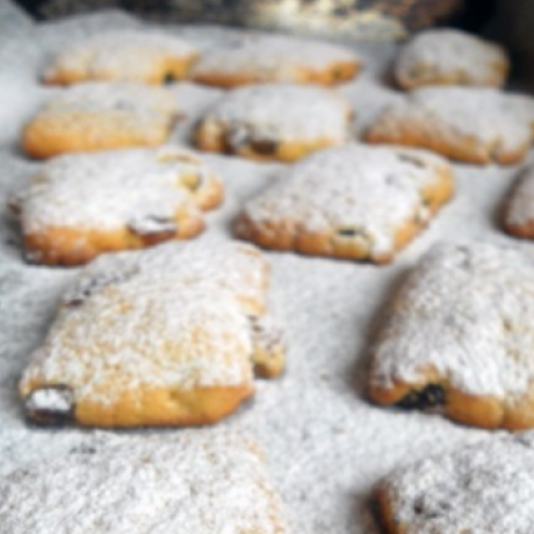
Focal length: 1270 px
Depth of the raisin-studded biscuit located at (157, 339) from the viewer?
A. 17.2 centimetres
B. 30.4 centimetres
B
